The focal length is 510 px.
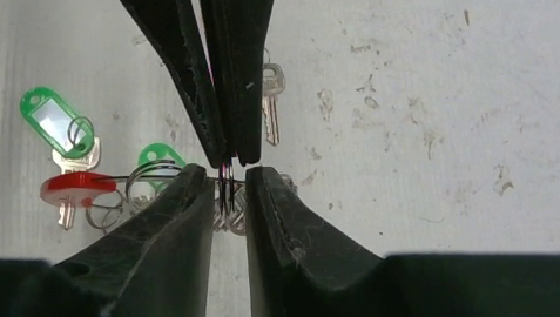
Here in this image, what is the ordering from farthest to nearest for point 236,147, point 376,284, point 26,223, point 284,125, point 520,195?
point 520,195 > point 284,125 > point 26,223 > point 236,147 > point 376,284

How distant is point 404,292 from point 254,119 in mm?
94

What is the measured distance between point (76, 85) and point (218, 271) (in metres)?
0.134

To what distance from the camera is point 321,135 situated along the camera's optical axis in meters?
0.325

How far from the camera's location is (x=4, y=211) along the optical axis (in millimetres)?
260

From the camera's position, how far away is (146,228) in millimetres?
93

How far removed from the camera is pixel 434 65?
0.364 m

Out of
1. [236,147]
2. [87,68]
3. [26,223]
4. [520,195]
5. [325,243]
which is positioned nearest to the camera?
[325,243]

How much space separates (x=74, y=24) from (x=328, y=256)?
0.265 metres

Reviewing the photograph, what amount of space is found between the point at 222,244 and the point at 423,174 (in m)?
0.140

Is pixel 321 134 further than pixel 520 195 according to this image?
No

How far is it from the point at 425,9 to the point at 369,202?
0.152m

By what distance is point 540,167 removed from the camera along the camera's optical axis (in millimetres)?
372

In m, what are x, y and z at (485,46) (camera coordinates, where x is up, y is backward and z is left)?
(0.083, -0.382, -0.151)

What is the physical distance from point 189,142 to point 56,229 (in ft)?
0.285

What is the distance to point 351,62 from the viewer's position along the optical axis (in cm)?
34.4

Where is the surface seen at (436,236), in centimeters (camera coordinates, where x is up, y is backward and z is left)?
(-4.8, -33.4, -9.7)

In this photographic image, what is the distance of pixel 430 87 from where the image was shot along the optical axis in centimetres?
35.9

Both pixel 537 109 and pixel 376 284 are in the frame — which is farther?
pixel 537 109

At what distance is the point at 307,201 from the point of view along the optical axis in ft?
1.026

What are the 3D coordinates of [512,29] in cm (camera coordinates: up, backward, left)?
(9.8, -39.4, -17.6)

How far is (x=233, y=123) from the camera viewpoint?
123 mm

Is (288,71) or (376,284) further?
(288,71)
